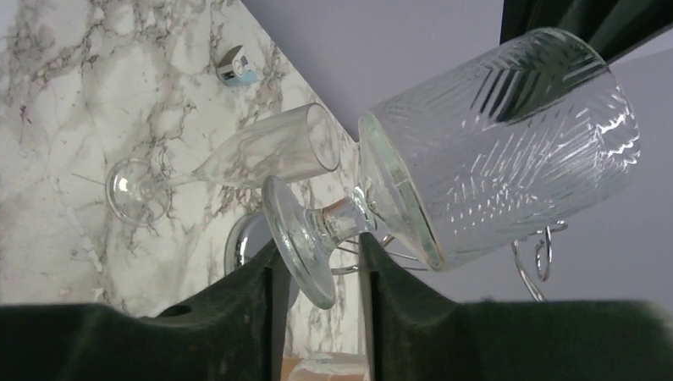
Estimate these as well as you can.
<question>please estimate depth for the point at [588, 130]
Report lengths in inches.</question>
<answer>5 in</answer>
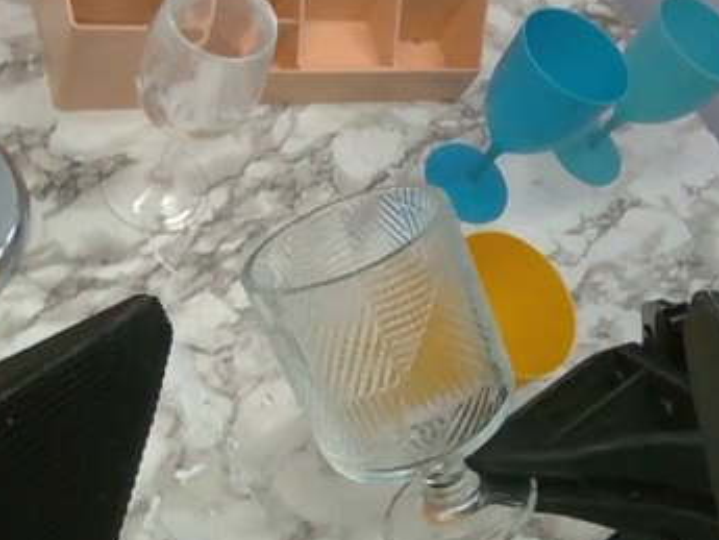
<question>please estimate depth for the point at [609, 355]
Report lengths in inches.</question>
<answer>13 in</answer>
